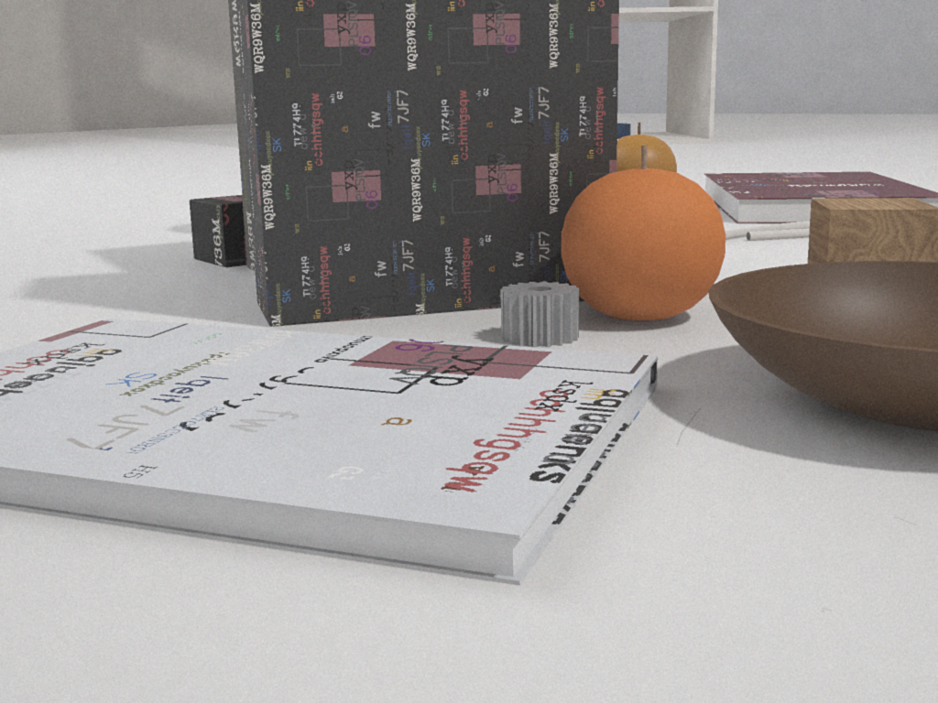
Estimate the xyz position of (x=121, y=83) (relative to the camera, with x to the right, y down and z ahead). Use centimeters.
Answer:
(-99.5, -76.7, 302.1)

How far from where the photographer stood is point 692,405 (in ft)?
1.14

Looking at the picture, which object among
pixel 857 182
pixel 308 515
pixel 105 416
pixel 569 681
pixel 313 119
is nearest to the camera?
pixel 569 681

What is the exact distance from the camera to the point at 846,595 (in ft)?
0.72

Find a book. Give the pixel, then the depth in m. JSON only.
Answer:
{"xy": [315, 438], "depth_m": 0.286}

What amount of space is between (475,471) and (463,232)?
24.6cm

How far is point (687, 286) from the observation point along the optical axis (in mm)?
444

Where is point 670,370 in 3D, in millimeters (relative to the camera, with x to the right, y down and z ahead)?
(74, 7, 391)

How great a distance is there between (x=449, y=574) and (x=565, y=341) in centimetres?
21.4

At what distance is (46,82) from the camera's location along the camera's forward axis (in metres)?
2.86

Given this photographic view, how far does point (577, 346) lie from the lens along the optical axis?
42.9cm

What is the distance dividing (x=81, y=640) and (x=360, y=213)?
29.4cm

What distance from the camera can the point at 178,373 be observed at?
0.35 metres

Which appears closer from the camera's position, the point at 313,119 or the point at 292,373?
the point at 292,373

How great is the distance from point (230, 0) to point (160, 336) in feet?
0.86

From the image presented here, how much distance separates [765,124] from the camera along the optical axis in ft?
8.04

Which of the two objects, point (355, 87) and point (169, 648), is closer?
point (169, 648)

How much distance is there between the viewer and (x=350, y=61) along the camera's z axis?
0.46 meters
